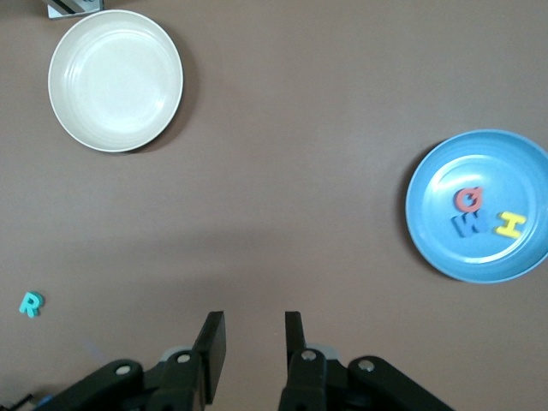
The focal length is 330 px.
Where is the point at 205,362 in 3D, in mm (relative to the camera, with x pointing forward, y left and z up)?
(120, 26, -57)

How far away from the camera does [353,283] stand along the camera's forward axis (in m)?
0.464

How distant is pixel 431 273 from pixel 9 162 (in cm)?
64.9

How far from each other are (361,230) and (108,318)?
1.311 ft

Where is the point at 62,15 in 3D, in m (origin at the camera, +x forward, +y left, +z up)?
(0.484, 0.314, 0.282)

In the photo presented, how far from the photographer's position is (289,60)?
465 mm

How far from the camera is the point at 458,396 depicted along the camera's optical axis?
456 millimetres

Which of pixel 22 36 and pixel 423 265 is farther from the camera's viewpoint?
pixel 22 36

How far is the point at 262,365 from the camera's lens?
18.87 inches

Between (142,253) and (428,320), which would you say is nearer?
(428,320)

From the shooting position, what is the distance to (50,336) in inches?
19.98

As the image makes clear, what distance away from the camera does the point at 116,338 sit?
0.498 m

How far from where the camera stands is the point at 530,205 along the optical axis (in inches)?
17.01

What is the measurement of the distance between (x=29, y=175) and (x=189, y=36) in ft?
1.063

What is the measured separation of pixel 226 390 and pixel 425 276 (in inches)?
13.02

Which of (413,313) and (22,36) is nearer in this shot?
(413,313)

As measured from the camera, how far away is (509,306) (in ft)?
1.463
